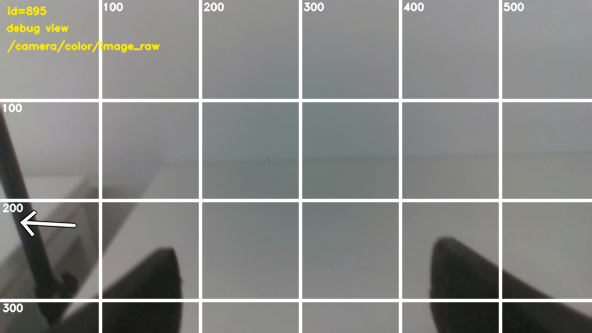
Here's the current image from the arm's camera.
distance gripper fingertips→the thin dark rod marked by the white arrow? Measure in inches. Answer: Approximately 16.9 in.
